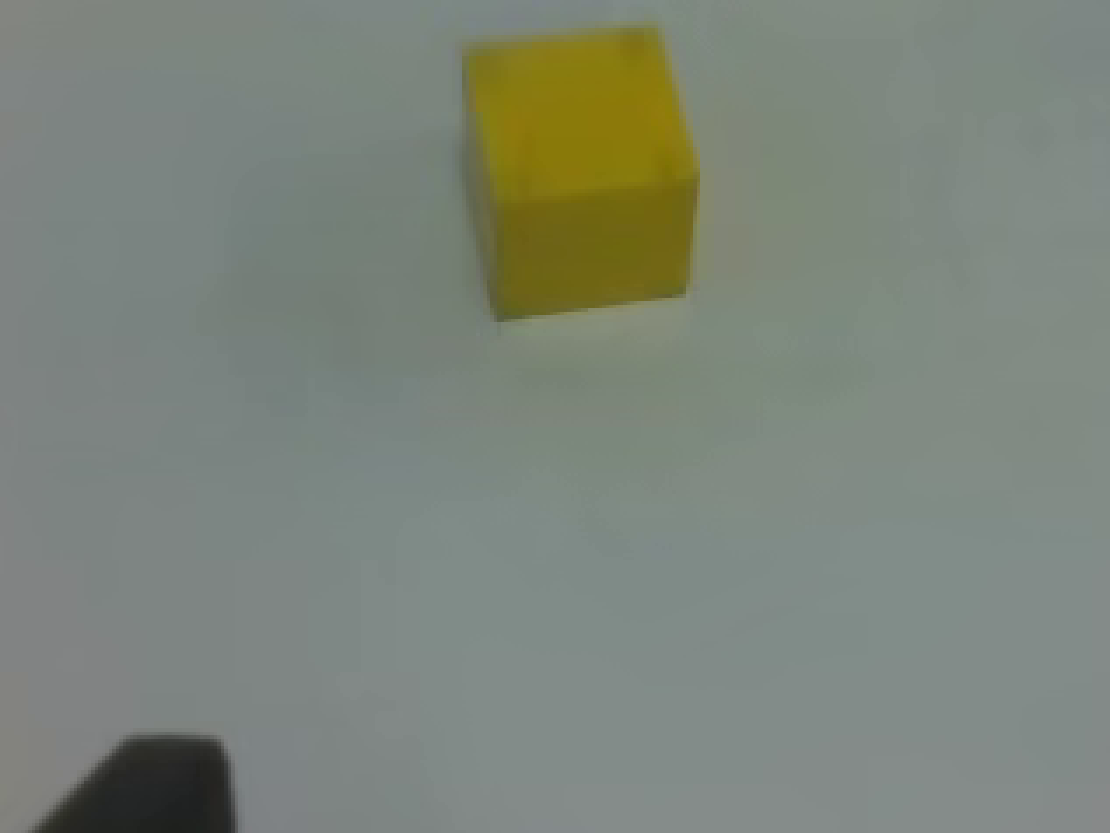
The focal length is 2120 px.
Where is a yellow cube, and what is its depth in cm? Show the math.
Pixel: (579, 173)
Endpoints: (566, 32), (601, 306)
Size in pixels = √((601 - 566)² + (306 - 32)²) = 276 px
Physical size ≈ 5.5 cm
Distance from the camera = focal length × physical size / size in pixels = 2120 × 5.5 / 276 = 42.2 cm
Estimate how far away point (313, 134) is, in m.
0.456
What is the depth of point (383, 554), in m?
0.396
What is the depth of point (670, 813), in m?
0.367
